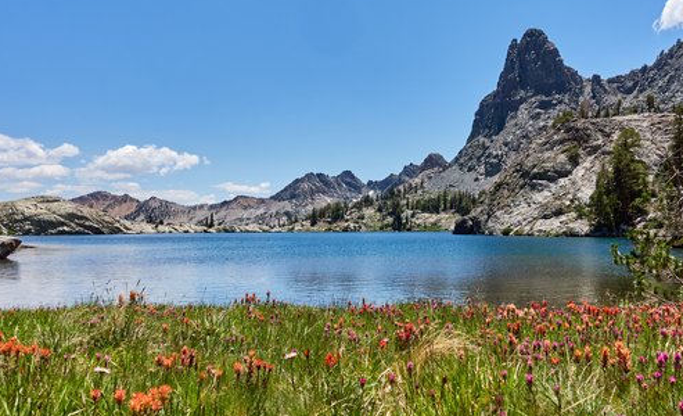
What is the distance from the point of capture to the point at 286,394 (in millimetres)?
4460

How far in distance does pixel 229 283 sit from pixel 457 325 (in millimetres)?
31195

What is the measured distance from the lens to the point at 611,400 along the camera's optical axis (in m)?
4.32

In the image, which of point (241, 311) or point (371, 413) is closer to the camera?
point (371, 413)

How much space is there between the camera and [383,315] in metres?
12.2

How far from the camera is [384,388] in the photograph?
4.48 meters

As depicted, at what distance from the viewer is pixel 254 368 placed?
5148mm

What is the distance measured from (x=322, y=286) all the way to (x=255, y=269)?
18541 mm

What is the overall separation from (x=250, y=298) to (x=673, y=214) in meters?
13.9

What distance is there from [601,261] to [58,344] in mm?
53765

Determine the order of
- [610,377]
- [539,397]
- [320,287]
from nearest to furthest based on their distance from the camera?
[539,397]
[610,377]
[320,287]

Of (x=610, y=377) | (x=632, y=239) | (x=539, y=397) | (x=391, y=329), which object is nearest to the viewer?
(x=539, y=397)

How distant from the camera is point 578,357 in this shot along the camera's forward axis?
5.92 meters

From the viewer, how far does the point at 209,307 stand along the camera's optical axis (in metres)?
14.9

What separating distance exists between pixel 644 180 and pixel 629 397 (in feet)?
35.3

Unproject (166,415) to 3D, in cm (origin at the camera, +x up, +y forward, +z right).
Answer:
(-138, 320, -115)

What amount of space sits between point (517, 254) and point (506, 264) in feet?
48.5

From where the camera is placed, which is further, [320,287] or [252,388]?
[320,287]

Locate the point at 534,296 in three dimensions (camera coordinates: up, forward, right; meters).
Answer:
(-5.35, 27.75, 11.66)

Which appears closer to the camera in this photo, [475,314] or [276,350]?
[276,350]

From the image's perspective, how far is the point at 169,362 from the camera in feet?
15.2

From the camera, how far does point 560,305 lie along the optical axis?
22.5 meters

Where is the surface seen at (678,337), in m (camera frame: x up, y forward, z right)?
(-1.90, 6.56, 4.92)
